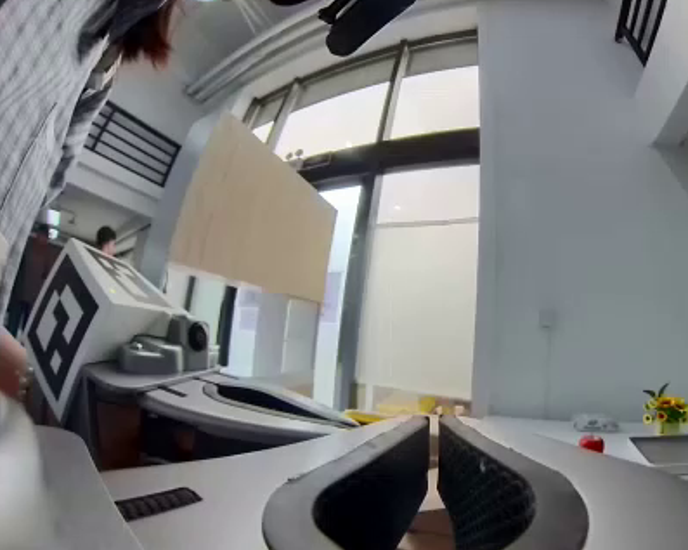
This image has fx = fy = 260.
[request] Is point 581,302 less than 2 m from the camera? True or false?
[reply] True
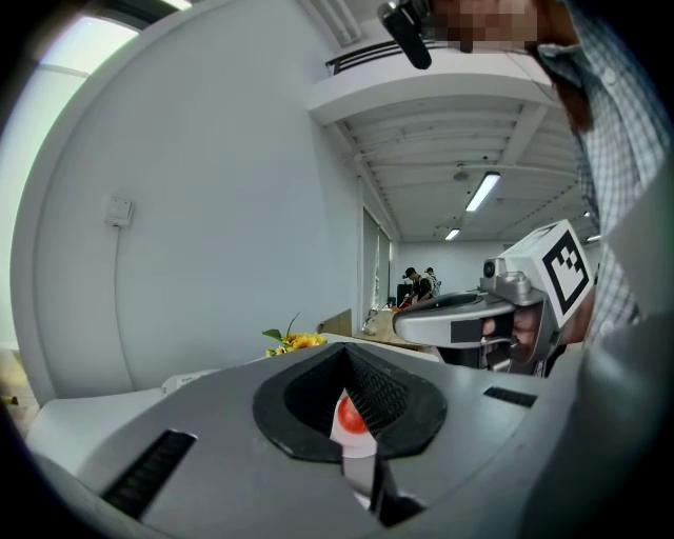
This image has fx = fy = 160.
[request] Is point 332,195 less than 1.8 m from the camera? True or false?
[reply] True
